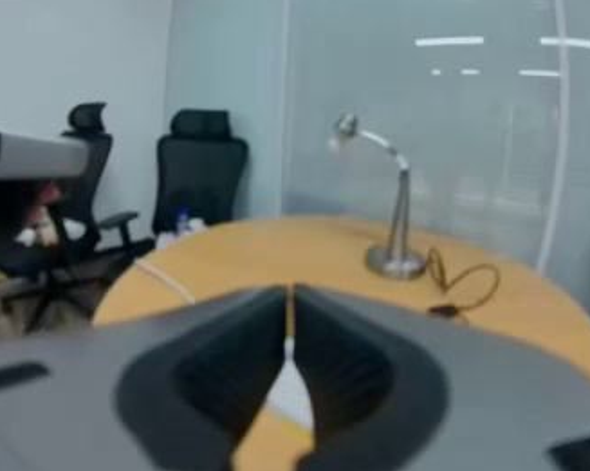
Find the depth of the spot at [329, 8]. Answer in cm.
I'd estimate 87.2cm.
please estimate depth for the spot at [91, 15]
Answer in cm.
About 116.4cm.
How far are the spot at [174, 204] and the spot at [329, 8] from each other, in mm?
Best guess: 1223mm.
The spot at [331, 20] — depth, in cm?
It's 89.0cm away.
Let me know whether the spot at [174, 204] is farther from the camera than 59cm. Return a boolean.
true
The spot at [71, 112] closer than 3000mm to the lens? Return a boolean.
true
